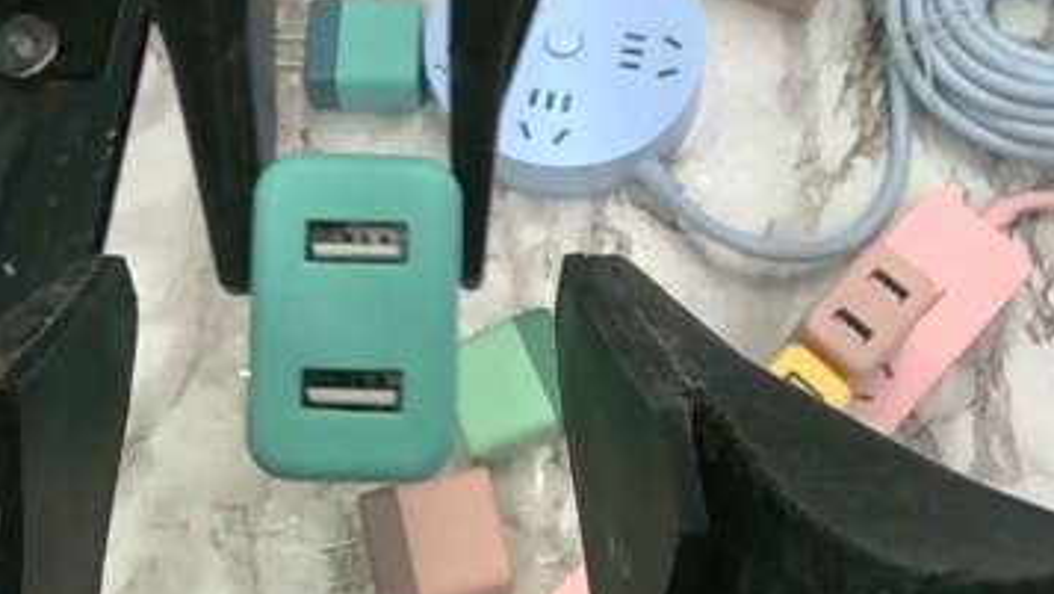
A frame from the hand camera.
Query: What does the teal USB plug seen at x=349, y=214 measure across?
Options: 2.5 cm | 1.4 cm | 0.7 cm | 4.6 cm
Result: 2.5 cm
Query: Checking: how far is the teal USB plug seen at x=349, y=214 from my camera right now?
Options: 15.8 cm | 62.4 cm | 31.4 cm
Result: 15.8 cm
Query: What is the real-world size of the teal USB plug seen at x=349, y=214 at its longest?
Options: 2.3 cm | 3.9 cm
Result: 3.9 cm
